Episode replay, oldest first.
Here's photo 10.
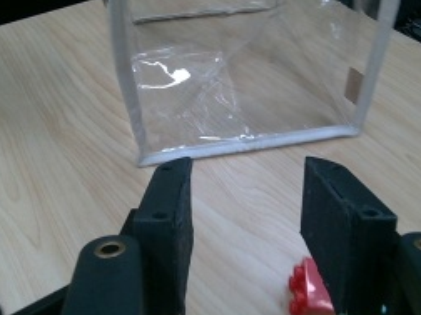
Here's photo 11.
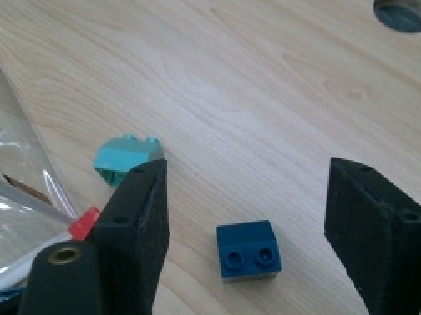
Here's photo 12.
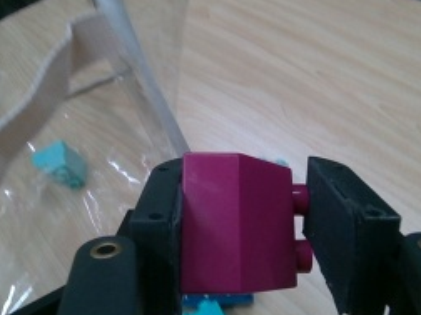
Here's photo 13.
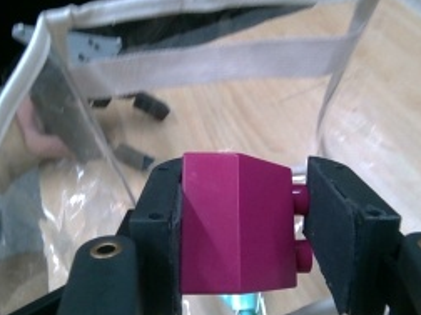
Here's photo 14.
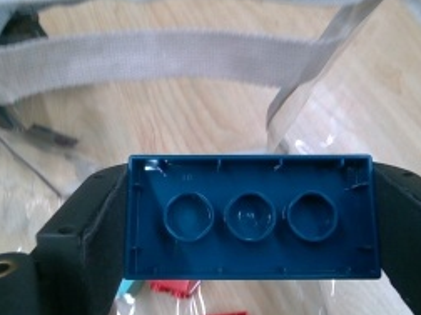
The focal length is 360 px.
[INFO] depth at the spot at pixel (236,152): 32 cm
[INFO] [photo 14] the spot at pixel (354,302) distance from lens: 27 cm
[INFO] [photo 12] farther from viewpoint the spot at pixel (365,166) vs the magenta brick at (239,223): the spot at pixel (365,166)
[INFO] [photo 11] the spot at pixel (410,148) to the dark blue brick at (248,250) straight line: 14 cm
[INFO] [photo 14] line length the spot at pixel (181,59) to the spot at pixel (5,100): 8 cm
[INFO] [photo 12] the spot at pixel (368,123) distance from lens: 33 cm
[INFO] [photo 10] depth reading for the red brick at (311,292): 21 cm
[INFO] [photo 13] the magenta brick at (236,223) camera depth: 8 cm
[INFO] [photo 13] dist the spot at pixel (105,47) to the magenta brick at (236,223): 30 cm
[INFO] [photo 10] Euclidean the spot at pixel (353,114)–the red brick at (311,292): 20 cm
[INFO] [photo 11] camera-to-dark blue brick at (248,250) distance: 19 cm
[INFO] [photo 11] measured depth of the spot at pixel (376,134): 25 cm
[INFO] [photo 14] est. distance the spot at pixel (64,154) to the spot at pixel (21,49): 18 cm
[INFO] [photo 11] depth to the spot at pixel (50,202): 24 cm
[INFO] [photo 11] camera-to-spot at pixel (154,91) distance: 27 cm
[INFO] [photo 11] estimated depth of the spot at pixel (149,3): 31 cm
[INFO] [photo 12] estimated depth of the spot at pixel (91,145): 36 cm
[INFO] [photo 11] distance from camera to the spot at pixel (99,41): 29 cm
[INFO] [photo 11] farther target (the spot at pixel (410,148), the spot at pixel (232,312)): the spot at pixel (410,148)
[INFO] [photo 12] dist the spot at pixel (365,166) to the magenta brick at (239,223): 26 cm
